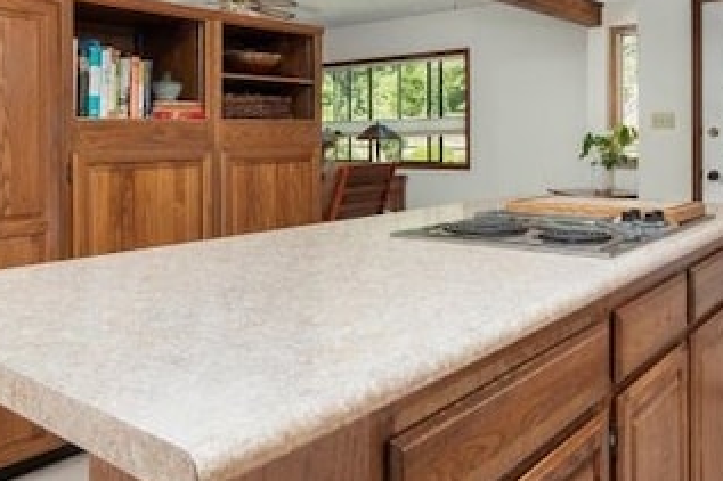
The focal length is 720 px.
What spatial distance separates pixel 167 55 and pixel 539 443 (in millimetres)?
2633

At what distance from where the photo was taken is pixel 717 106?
404 centimetres

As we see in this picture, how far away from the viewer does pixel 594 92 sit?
562 cm

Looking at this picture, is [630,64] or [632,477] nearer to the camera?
[632,477]

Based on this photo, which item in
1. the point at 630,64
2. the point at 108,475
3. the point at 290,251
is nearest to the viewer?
the point at 108,475

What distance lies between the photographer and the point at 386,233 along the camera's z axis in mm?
1772

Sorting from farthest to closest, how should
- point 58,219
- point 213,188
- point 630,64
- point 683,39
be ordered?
point 630,64, point 683,39, point 213,188, point 58,219

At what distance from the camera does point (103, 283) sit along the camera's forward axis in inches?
49.9

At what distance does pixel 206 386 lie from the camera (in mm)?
742

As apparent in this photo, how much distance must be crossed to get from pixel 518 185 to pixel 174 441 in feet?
19.1

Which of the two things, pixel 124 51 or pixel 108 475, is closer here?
pixel 108 475

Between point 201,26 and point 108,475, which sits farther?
point 201,26

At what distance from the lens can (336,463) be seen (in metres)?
0.83

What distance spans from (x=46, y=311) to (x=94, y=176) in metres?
1.75

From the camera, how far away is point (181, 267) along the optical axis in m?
1.41

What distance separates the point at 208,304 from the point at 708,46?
394 centimetres

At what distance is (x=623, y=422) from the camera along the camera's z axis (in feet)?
4.22

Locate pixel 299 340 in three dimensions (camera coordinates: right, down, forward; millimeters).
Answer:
(-69, 116, 893)

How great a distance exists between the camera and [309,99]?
11.7 ft

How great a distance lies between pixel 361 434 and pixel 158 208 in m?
2.27

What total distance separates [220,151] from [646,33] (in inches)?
110

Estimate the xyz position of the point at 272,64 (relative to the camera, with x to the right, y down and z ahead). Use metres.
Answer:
(-0.42, -0.85, 3.47)

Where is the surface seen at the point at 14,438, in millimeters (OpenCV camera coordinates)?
(-1116, 630, 2603)
